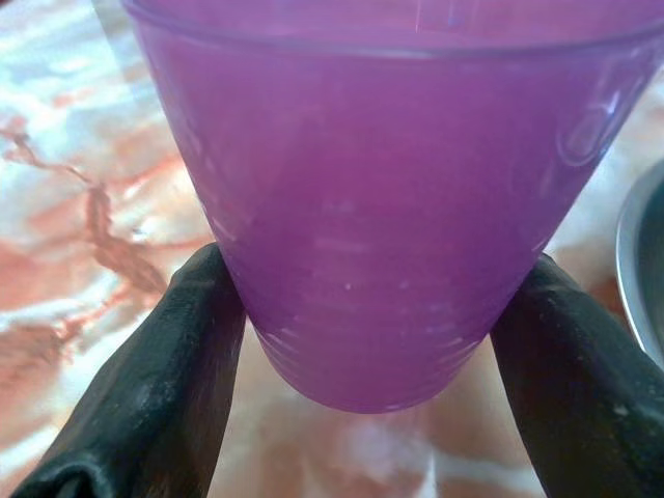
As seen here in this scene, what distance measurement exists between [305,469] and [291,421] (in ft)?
0.045

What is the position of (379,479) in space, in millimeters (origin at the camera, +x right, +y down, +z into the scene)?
(12, 61, 108)

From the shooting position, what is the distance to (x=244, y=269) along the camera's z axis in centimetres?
6.7

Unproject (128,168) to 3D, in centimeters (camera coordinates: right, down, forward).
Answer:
(-10.6, -4.0, 21.7)

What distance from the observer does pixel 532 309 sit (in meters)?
0.071

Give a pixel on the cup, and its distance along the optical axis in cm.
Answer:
(363, 208), 5.3 cm

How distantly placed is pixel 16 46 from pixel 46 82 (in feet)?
0.348

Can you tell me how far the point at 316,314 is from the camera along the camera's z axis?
0.214ft

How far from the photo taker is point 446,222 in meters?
0.053

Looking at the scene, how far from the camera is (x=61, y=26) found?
1.297ft

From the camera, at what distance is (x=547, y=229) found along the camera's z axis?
65 mm

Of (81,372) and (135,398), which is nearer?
(135,398)

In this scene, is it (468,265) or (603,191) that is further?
(603,191)

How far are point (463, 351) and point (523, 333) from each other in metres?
0.013

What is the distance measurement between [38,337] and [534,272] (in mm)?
161

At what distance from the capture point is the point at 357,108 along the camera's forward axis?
0.048 meters

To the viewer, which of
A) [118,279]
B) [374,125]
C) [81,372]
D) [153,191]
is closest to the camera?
[374,125]

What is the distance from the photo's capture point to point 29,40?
0.373 meters
